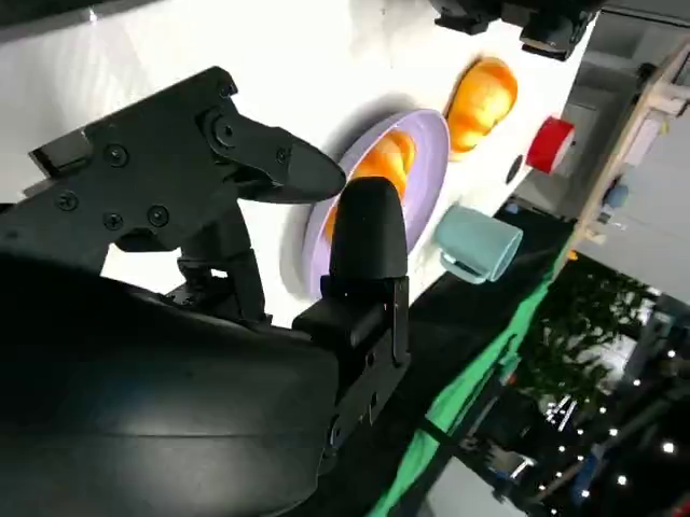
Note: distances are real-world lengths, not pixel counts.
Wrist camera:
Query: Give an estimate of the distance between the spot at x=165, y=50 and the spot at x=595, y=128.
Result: ~2319 mm
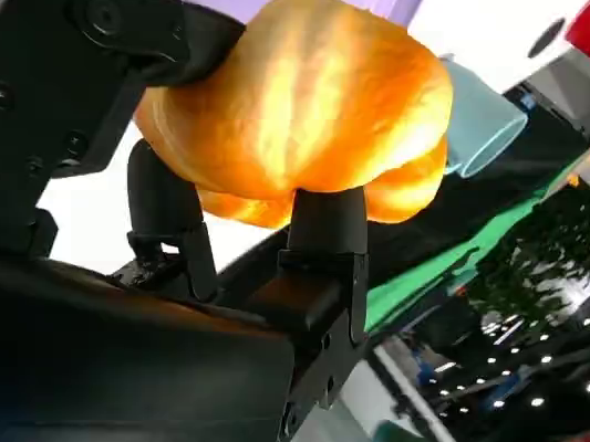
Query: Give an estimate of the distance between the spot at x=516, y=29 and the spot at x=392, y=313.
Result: ~761 mm
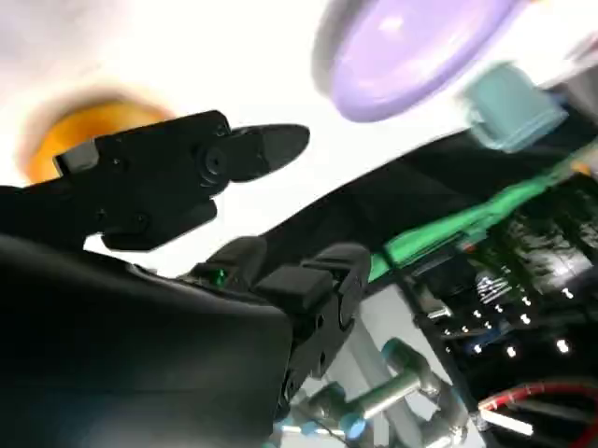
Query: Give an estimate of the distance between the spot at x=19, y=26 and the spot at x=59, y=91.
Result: ~42 mm
